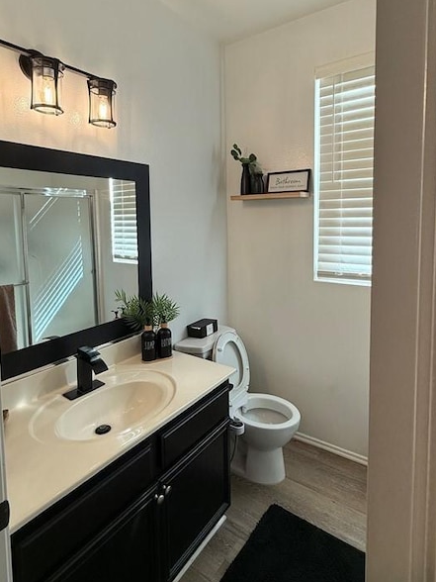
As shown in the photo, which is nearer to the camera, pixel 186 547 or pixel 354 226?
pixel 186 547

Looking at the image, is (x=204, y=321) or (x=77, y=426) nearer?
(x=77, y=426)

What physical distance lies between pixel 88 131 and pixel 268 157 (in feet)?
3.85

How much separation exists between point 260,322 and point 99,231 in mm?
1304

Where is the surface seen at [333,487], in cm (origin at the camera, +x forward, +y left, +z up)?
(215, -66, -109)

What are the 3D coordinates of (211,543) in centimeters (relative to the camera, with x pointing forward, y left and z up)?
(182, 3, -116)

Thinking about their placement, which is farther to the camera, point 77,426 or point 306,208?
point 306,208

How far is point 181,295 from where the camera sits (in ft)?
7.02

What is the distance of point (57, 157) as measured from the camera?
4.66ft

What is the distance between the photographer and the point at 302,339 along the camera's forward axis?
7.68 feet

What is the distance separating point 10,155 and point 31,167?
0.09 meters

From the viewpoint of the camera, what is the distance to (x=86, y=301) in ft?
5.44

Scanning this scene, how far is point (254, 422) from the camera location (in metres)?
2.10

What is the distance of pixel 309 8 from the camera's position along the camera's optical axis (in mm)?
1817

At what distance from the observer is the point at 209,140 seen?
2202mm

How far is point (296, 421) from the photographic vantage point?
2056mm

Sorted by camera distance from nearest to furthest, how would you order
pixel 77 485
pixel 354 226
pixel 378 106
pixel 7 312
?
pixel 378 106
pixel 77 485
pixel 7 312
pixel 354 226

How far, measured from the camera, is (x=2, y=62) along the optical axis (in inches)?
47.2

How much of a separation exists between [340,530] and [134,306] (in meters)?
1.50

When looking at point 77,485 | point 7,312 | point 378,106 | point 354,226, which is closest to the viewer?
point 378,106

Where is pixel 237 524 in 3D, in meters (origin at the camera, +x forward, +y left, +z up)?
(1.92, -0.10, -1.14)

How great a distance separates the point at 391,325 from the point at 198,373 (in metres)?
1.41

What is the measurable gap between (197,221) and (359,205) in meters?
1.00
